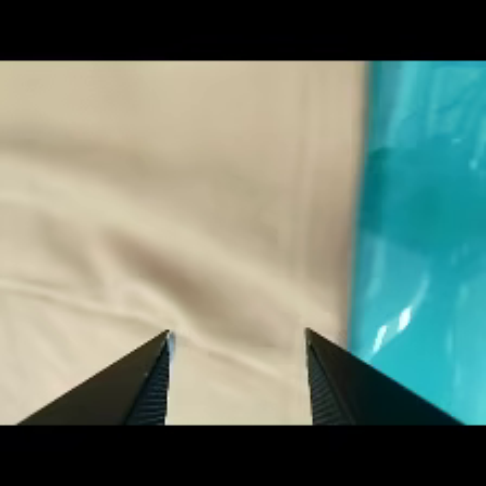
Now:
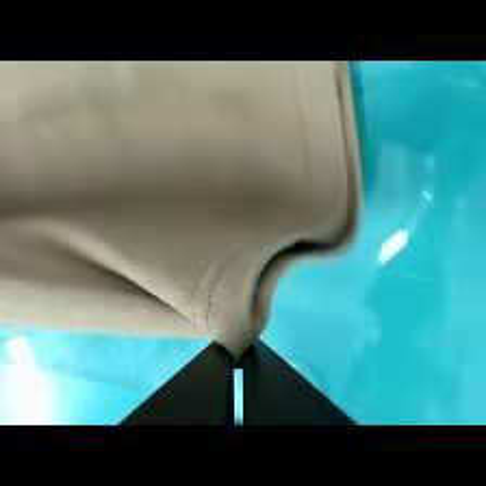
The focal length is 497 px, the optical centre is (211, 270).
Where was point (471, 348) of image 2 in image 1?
out of view
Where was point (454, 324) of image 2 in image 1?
out of view
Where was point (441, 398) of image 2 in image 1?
out of view
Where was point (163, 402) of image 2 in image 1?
on the gripper
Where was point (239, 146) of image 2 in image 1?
out of view
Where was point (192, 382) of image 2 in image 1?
on the gripper
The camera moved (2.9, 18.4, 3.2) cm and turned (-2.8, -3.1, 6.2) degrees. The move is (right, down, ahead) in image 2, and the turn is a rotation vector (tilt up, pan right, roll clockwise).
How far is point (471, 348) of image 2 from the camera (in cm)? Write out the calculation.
Match in image 1: out of view, so can't triangulate
Depth: about 29.1 cm
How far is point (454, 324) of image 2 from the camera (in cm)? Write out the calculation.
Match in image 1: out of view, so can't triangulate
Depth: about 28.7 cm
